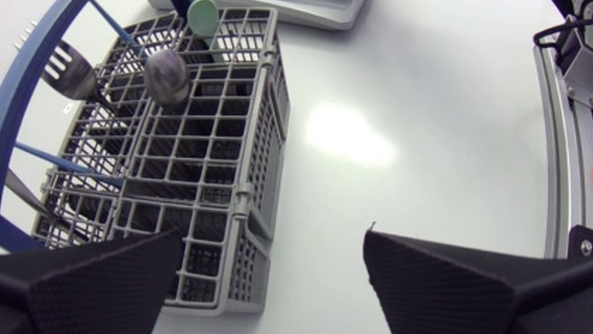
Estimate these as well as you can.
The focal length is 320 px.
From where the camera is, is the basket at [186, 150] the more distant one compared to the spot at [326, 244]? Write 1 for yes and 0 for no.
0
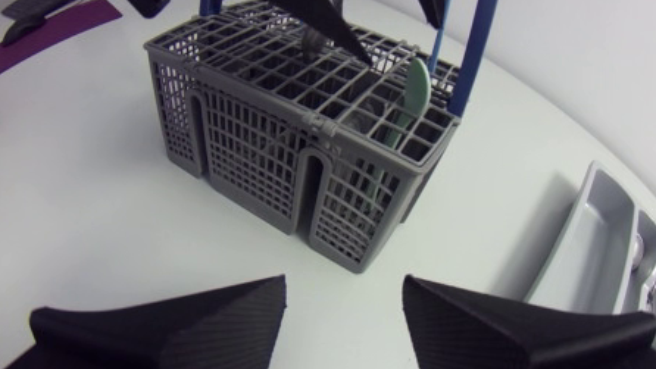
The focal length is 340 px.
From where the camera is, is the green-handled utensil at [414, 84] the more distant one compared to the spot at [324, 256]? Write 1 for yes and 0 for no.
0
